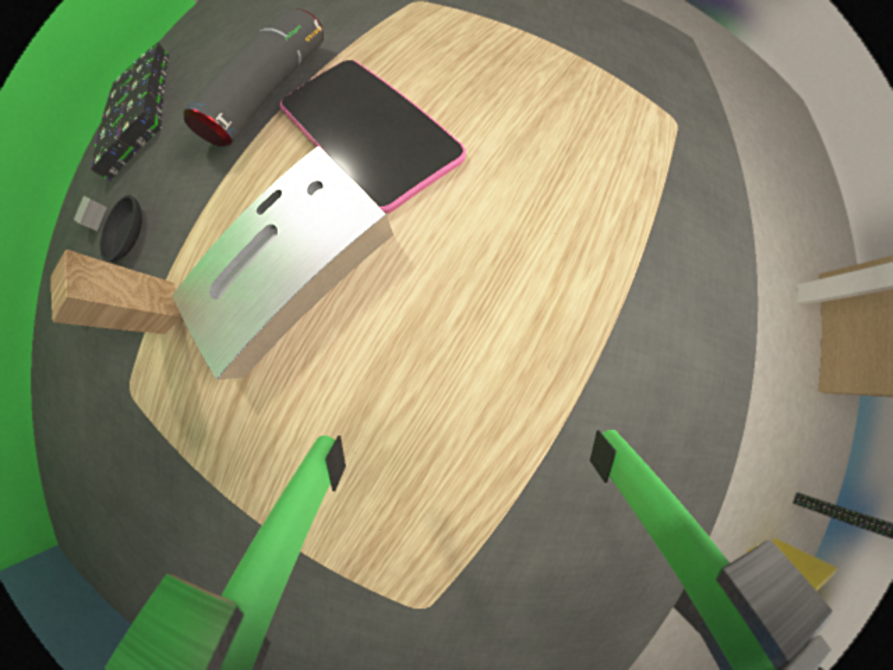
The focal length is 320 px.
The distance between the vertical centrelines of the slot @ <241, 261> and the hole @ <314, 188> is 5.8 cm.
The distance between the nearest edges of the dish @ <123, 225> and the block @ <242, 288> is 11.1 cm.
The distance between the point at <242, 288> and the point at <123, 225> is 21.2 cm.
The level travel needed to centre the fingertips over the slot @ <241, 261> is 14.7 cm.
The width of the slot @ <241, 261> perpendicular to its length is 1.2 cm.
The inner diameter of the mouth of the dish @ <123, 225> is 5.8 cm.
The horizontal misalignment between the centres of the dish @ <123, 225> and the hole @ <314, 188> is 22.3 cm.
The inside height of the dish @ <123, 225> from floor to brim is 1.5 cm.
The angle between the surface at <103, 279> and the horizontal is 90°.
